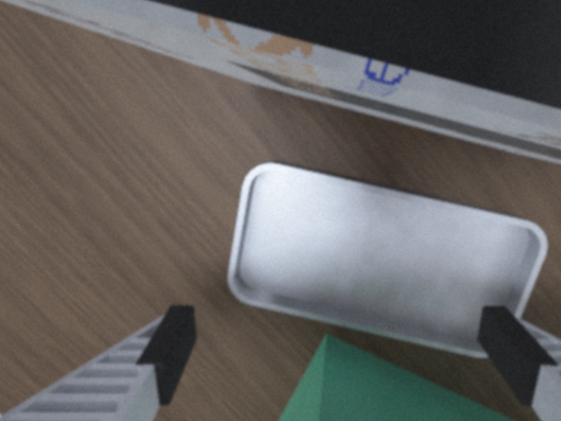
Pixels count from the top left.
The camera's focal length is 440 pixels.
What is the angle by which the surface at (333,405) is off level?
90°
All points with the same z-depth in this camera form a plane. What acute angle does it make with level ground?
15°
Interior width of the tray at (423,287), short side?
0.047 meters
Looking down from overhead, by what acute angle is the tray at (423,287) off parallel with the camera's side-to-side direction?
11°
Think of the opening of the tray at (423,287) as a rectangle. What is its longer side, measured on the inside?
0.098 meters
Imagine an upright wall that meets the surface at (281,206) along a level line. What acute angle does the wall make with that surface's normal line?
0°
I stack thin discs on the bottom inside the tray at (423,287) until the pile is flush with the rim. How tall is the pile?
0.009 meters
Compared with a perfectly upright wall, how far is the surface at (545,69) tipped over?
90°
